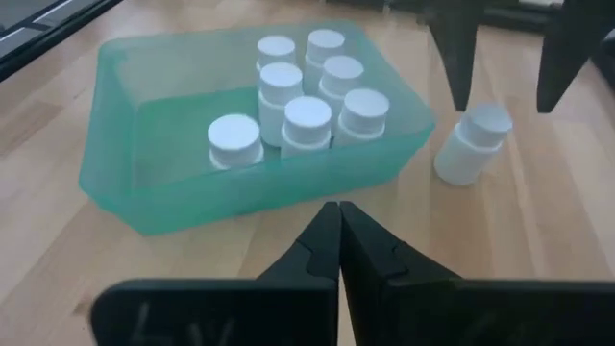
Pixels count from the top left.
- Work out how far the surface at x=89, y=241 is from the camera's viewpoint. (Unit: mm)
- Looks like 235 millimeters.
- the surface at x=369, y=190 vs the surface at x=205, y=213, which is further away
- The surface at x=369, y=190 is the farther one.
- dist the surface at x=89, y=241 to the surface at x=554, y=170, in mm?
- Just about 427 millimeters.
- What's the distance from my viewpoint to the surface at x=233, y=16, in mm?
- It's about 475 millimeters away.
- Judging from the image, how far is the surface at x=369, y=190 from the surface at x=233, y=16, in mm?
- approx 360 millimeters
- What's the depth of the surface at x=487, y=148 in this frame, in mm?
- It's 257 millimeters away.
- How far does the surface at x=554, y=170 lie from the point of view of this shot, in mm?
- Its depth is about 316 millimeters.
